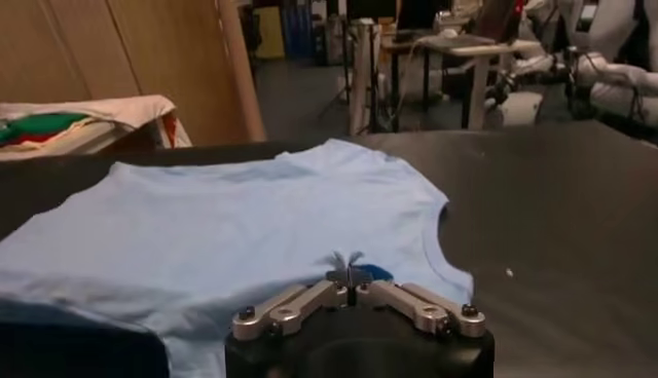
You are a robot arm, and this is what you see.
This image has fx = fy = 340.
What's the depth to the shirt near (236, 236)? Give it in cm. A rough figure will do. around 41 centimeters
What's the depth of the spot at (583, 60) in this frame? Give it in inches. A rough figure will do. around 48 inches
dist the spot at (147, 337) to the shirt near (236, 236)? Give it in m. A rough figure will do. around 0.14 meters
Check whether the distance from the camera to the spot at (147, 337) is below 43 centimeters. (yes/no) yes
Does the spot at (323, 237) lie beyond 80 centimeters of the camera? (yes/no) no
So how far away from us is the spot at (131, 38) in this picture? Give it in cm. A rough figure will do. around 166 centimeters
